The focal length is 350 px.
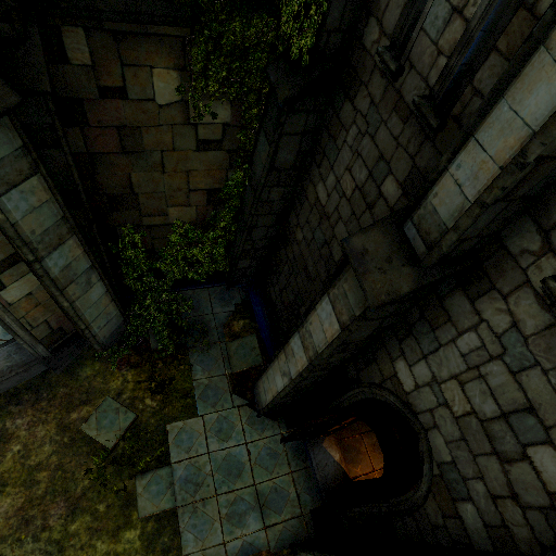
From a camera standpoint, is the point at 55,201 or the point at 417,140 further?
the point at 55,201

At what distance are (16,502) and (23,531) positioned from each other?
53 cm

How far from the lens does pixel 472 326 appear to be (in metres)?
3.43

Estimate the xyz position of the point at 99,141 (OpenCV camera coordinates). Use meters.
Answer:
(-2.97, -2.24, 5.90)

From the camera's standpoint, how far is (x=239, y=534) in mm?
6333

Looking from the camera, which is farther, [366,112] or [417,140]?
[366,112]

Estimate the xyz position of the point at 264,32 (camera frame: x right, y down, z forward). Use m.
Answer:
(-0.20, -3.50, 5.25)

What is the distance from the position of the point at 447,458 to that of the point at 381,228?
267cm

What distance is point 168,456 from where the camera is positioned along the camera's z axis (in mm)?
6912

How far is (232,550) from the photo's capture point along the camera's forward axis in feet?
20.3

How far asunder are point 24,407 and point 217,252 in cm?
534

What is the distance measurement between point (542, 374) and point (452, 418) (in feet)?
3.82

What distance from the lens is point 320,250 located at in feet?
20.1

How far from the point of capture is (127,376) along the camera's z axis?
7612mm

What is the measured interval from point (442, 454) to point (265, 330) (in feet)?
17.6

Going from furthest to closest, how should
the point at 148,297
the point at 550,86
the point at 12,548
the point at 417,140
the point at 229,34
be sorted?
the point at 148,297
the point at 12,548
the point at 229,34
the point at 417,140
the point at 550,86

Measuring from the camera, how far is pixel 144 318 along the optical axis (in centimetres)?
827

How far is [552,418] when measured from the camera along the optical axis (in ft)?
9.13

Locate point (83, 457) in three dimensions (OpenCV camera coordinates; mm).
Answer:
(-3953, 3657, 6745)

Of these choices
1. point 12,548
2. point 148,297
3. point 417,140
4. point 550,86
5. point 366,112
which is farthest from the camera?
point 148,297

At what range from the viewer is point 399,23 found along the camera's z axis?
402 centimetres

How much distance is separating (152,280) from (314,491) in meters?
5.99

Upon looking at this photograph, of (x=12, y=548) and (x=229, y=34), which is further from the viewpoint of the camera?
(x=12, y=548)
